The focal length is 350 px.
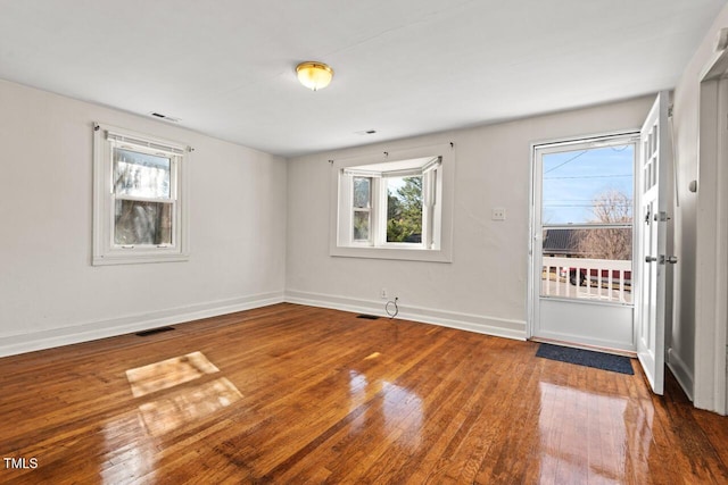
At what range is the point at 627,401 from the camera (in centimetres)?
226

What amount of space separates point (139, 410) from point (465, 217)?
11.4ft

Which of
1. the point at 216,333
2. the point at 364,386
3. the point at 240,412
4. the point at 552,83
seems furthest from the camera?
the point at 216,333

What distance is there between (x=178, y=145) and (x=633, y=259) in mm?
5032

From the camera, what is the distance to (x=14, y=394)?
87.8 inches

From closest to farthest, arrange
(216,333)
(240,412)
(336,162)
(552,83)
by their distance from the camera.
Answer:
1. (240,412)
2. (552,83)
3. (216,333)
4. (336,162)

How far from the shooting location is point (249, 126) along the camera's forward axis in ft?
13.5

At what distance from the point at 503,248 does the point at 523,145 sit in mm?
1114

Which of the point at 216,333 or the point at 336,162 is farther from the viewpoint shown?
the point at 336,162

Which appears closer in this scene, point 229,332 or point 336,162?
point 229,332

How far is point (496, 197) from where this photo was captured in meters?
3.88

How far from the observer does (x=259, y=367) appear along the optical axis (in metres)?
2.78

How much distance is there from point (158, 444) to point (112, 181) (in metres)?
3.03

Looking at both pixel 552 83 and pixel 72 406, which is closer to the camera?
pixel 72 406

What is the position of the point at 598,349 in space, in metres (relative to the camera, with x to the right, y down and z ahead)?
(2.24, 1.02, 3.33)

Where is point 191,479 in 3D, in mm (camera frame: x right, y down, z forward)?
(-716, 988, 1448)

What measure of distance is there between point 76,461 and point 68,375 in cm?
134

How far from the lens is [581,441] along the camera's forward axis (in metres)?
1.79

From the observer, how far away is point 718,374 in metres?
2.09

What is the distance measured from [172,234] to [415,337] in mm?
3138

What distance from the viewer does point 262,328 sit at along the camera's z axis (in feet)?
13.1

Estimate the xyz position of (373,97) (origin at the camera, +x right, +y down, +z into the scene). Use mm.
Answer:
(89, -1341, 3211)

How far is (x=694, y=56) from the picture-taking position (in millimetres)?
2393
